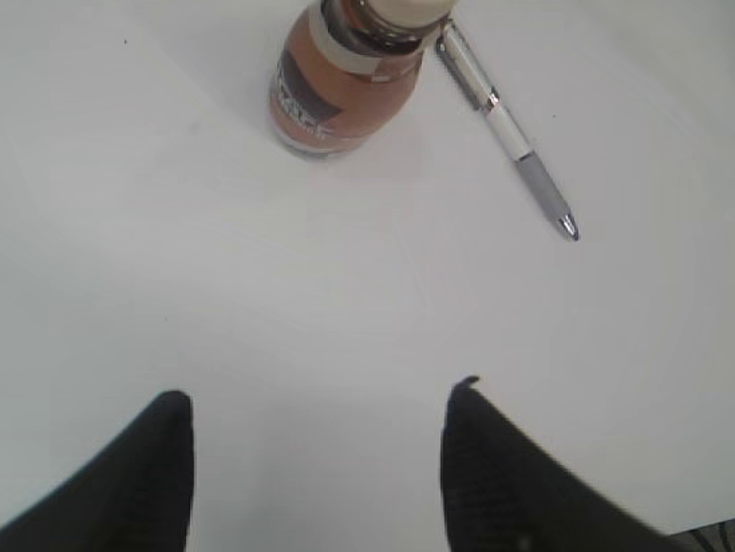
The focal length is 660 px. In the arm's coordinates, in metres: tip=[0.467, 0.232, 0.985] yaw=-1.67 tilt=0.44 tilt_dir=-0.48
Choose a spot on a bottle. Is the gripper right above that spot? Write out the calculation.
Bottle: at (347, 74)
Where the gripper would land: (239, 338)
Gap right in the picture ≈ 0.032 m
Gap up in the picture ≈ 0.106 m
Picture right, in the arm's axes = (cos(yaw), sin(yaw)) = (cos(-1.67), sin(-1.67)) = (-0.099, -0.995)
Picture up, in the arm's axes = (-sin(yaw), cos(yaw)) = (0.995, -0.099)
Move = gap right * picture right + gap up * picture up = 0.032 * (-0.099, -0.995) + 0.106 * (0.995, -0.099) = (0.102, -0.042) m
Target = tip + move = (0.467, 0.232) + (0.102, -0.042) = (0.569, 0.190) m
Length of the move = sqrt(0.102^2 + (-0.042)^2) = 0.110 m
Lined up (within 0.02 m)? 0.110 >= 0.02, so no
